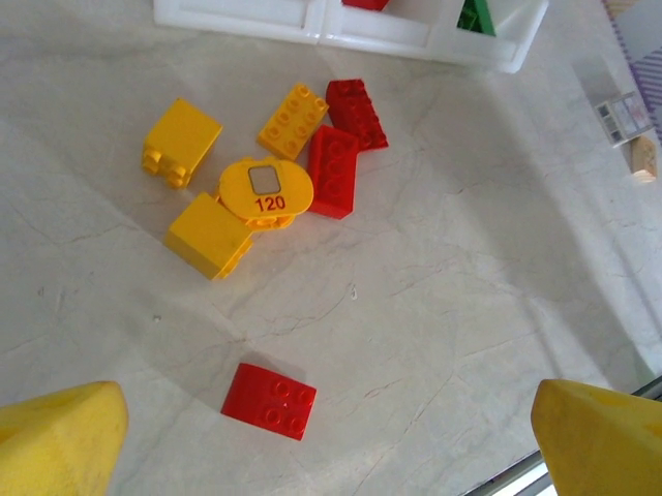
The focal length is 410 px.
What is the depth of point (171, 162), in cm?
24.0
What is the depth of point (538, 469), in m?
0.34
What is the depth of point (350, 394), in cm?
28.0
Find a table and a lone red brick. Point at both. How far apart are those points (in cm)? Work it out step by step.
Table: pixel (465, 290), depth ≈ 35.2 cm
Lone red brick: pixel (270, 399), depth ≈ 23.9 cm
Gap across the image ≈ 16.3 cm
Depth gap = 35.2 - 23.9 = 11.3 cm
Straight-line distance = √(gap across the image² + depth gap²) = √(16.3² + 11.3²) = 19.8 cm
